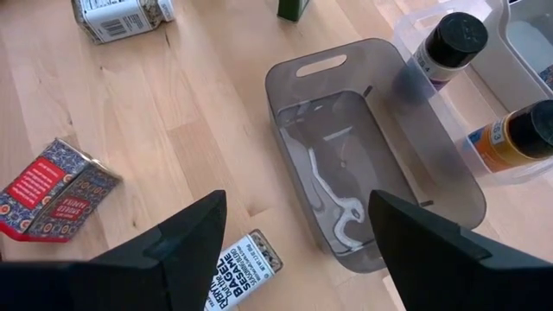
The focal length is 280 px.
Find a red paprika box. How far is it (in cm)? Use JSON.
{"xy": [50, 199], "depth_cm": 22.8}
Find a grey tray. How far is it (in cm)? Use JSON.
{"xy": [364, 138], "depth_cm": 33.2}
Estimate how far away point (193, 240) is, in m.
0.07
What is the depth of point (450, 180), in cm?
26.1
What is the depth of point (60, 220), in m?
0.25
